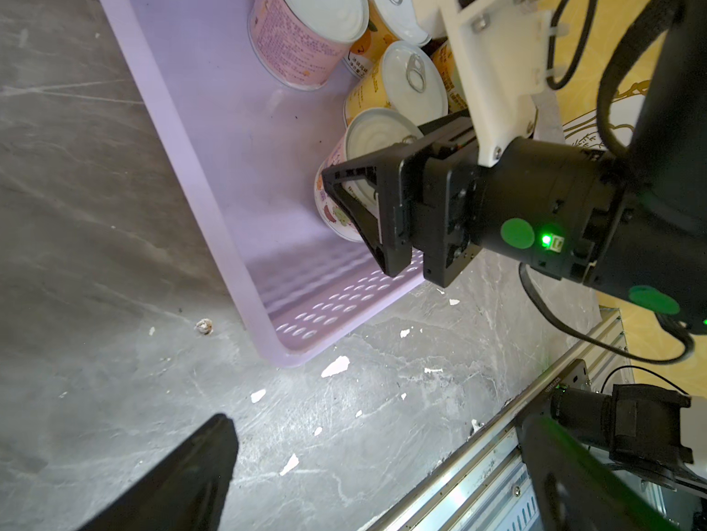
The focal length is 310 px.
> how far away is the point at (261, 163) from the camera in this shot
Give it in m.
0.242 m
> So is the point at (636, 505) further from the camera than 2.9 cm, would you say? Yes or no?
yes
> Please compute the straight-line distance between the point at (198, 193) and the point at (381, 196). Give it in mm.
83 mm
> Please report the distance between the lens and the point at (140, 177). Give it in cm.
20.2 cm
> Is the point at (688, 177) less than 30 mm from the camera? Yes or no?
no
